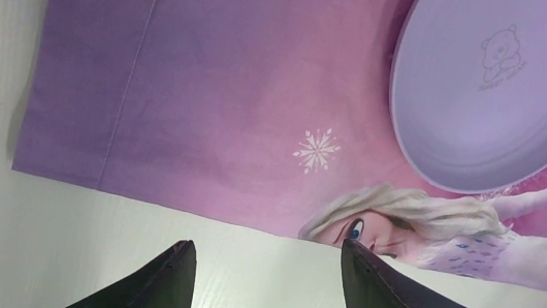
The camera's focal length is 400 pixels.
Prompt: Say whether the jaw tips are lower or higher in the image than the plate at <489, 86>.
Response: Lower

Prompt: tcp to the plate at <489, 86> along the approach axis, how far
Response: 17 centimeters

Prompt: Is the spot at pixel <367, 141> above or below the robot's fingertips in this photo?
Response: Above

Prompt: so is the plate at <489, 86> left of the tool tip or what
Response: No

